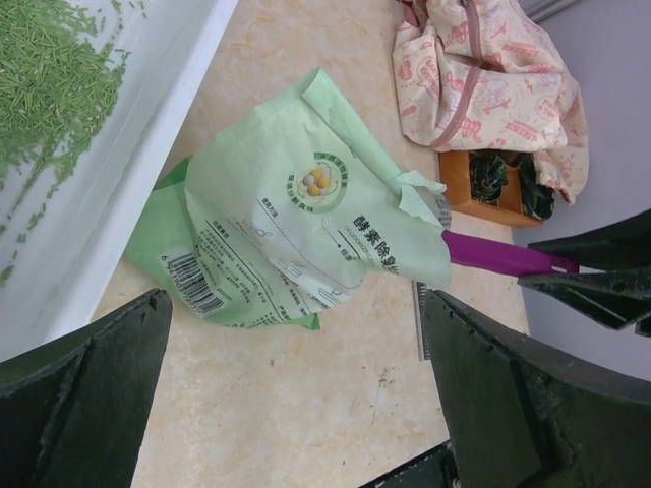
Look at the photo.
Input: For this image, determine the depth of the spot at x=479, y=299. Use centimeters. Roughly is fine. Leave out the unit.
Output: 77
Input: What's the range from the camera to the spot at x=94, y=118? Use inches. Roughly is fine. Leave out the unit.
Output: 15
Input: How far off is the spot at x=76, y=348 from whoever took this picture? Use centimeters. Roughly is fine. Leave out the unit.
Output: 9
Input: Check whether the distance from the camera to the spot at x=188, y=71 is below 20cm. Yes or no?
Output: no
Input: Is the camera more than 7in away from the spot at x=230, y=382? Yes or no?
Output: yes
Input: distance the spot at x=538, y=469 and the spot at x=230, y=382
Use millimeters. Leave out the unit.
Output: 390
